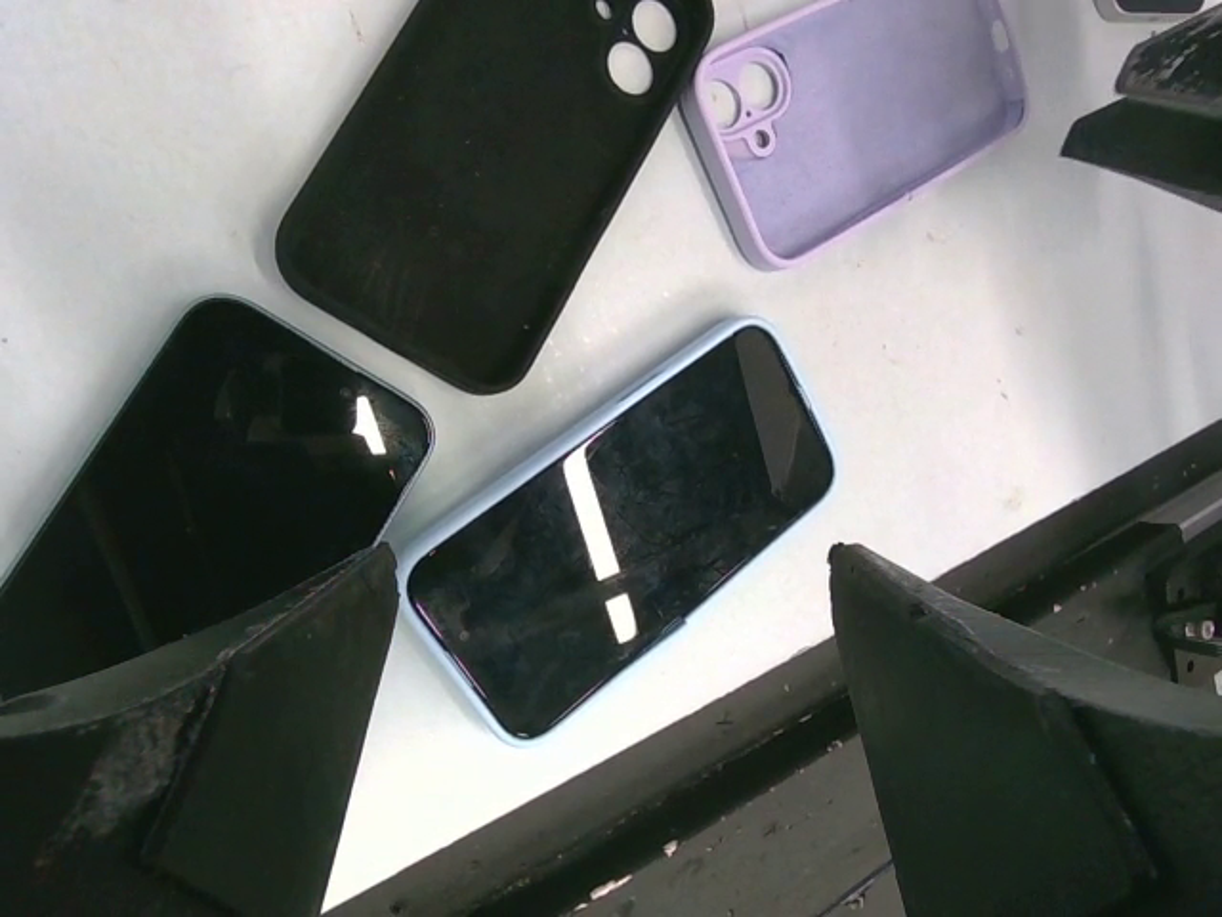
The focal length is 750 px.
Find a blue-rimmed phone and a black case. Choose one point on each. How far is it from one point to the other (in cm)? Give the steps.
Blue-rimmed phone: pixel (621, 526), depth ≈ 23.5 cm
Black case: pixel (487, 172), depth ≈ 21.8 cm
Difference in the image plane ≈ 11.2 cm
Depth difference = 23.5 − 21.8 = 1.7 cm
Distance = √(difference in the image plane² + depth difference²) = √(11.2² + 1.7²) = 11.3 cm
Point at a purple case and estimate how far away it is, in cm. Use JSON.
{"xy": [860, 125], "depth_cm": 27.8}
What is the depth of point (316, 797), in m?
0.111
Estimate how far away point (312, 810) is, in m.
0.109
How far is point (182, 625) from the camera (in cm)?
18.8
